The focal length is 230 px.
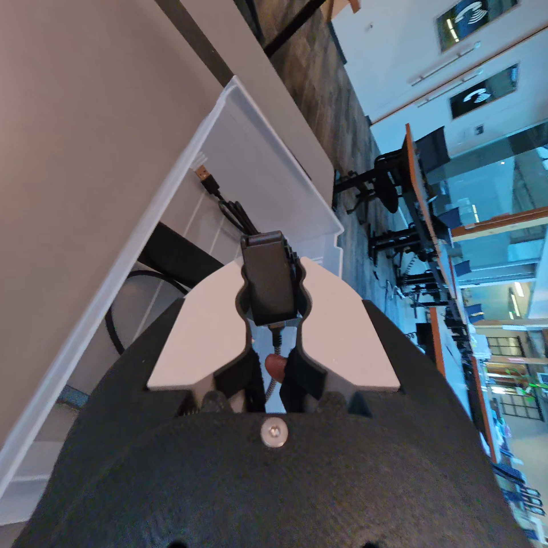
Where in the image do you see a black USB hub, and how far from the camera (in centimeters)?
(267,284), 11.2 centimeters

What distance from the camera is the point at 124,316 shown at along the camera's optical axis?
0.613ft

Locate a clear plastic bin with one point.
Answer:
(166, 204)

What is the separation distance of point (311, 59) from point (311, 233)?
3309 mm

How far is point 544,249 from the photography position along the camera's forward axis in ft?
16.394

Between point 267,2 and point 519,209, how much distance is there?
547.3 cm

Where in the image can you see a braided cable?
(277, 341)

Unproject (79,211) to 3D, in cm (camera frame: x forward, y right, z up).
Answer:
(17.7, -15.0, 4.8)

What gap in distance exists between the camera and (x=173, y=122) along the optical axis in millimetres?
256

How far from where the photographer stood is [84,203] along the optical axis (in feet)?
0.593

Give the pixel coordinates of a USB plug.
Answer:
(204, 177)

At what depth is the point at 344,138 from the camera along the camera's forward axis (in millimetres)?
3062

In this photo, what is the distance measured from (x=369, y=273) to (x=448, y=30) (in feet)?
11.480

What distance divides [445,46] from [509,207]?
317.8 centimetres

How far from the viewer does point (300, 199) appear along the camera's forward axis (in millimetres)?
286

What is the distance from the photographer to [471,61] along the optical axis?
3.329 meters

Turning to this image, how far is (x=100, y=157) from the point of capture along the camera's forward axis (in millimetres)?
194

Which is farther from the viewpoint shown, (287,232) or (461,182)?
(461,182)

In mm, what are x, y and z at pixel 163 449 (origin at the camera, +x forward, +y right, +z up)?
(47, -23, -36)

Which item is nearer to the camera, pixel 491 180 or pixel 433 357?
pixel 433 357

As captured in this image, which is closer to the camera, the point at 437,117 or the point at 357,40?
the point at 357,40
